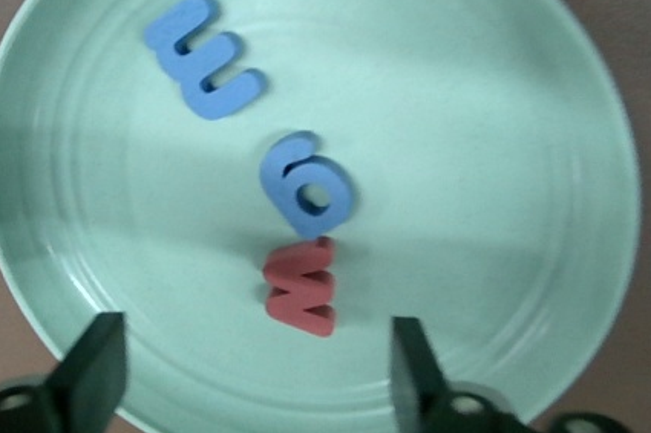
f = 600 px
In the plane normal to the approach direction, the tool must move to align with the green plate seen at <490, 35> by 0.07 m to the right and 0.09 m up.
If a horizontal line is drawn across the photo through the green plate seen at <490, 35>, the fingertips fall below it.
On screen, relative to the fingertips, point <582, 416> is lower.
